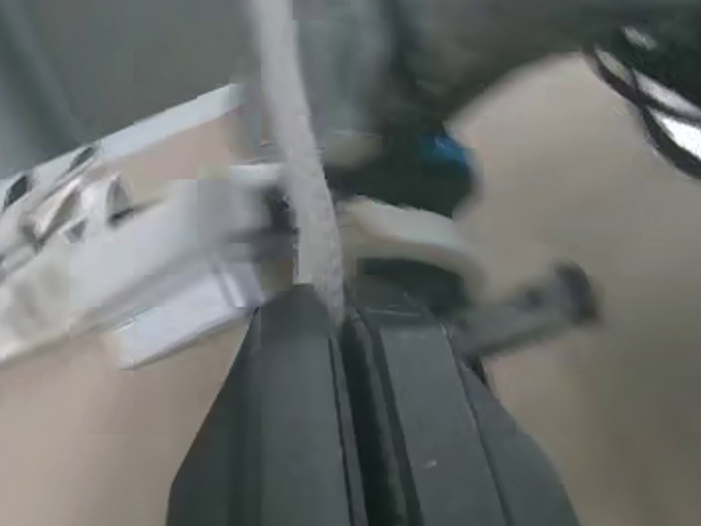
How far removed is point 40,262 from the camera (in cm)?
38.7

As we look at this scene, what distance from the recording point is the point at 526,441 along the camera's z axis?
69mm

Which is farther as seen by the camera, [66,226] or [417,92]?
[66,226]

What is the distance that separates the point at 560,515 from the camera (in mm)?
64

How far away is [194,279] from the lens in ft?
1.307

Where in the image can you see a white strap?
(271, 36)

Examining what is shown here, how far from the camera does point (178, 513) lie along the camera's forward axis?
62 mm

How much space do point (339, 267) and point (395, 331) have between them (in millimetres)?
14

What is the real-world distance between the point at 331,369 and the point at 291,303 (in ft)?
0.042

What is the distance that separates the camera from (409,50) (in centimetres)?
22.9

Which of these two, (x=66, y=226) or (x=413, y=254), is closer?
(x=413, y=254)

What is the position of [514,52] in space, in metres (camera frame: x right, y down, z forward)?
(0.049, -0.064, 0.244)

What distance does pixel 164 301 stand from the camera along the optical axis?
400mm

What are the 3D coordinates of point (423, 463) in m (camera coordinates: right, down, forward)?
(0.006, 0.016, 0.064)

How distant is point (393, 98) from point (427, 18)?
2.4cm

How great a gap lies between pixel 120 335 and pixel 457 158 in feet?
0.758

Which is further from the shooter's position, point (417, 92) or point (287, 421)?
point (417, 92)

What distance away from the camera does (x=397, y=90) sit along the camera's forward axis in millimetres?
233
